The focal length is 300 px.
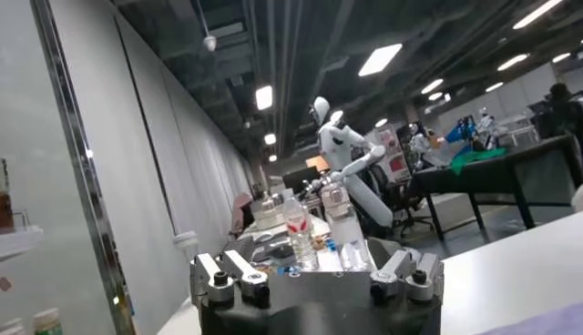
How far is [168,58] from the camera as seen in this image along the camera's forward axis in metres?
4.370

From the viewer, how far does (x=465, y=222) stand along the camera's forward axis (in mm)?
3376

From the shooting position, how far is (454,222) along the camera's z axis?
3495 millimetres

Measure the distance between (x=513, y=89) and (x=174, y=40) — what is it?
778.9 centimetres

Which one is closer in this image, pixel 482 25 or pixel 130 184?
pixel 130 184

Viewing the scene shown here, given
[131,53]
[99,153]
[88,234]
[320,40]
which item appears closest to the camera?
[88,234]

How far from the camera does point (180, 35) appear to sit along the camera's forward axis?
13.015ft

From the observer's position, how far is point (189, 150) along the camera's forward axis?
4.276 m

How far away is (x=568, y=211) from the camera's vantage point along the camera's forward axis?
8.810 ft

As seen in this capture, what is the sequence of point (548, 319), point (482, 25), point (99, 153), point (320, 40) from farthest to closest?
point (482, 25), point (320, 40), point (99, 153), point (548, 319)

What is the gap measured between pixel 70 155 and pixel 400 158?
16.548ft

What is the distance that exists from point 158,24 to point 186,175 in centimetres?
189.1

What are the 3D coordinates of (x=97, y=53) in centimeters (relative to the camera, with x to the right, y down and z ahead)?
(-161.7, -98.7, 246.9)

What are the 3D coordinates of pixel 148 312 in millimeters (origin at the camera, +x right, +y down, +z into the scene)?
(-974, 956, 2030)

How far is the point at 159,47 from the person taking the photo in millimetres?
4077

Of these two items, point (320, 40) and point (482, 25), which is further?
point (482, 25)

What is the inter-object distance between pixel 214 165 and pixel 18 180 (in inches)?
206.08

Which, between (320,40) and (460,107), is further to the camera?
(460,107)

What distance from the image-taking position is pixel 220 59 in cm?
477.8

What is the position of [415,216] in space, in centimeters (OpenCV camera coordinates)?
(158.7, 56.2, 383.1)

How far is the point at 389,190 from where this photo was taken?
3721 mm

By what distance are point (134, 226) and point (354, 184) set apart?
164.5 centimetres

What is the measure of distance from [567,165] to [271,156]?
5.966 metres
